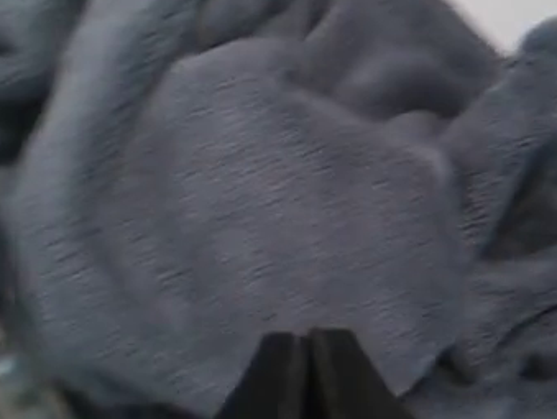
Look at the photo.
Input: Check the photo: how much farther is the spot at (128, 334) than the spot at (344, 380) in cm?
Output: 10.6
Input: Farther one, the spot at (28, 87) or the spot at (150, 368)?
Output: spot at (28, 87)
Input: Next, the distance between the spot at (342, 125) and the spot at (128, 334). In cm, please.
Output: 8.2
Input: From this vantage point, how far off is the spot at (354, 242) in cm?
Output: 22.2
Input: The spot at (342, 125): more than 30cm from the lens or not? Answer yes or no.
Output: No.
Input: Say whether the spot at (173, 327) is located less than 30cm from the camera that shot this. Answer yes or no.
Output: Yes.
